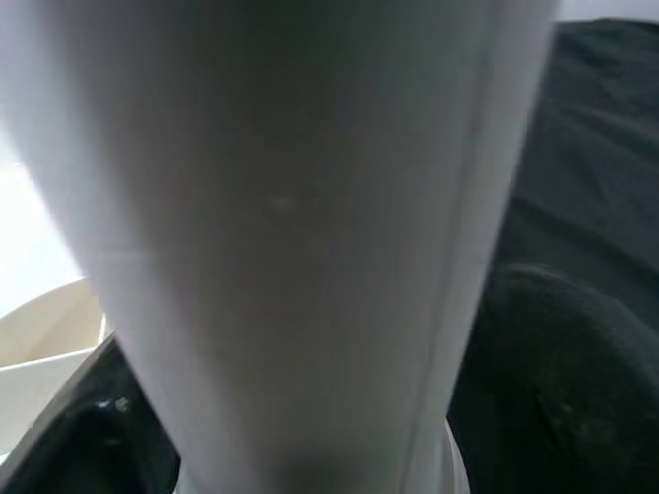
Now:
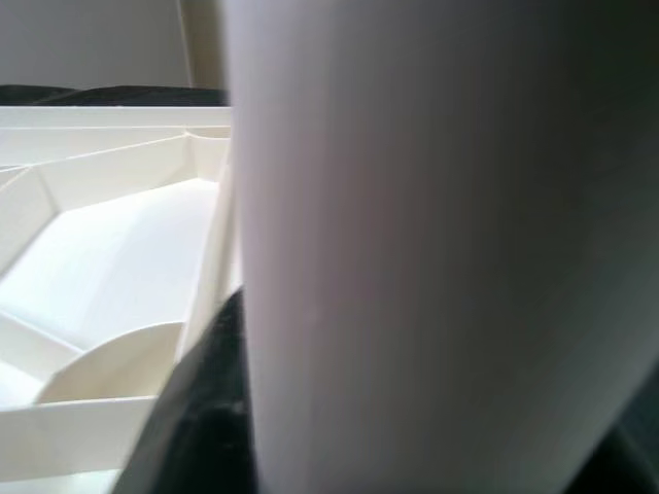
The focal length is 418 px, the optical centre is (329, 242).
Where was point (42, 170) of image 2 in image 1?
out of view
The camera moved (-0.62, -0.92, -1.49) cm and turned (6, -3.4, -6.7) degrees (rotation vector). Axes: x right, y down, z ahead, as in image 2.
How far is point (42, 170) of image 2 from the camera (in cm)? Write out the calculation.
Same point in image 1: out of view, so can't triangulate
Depth ≈ 23.0 cm
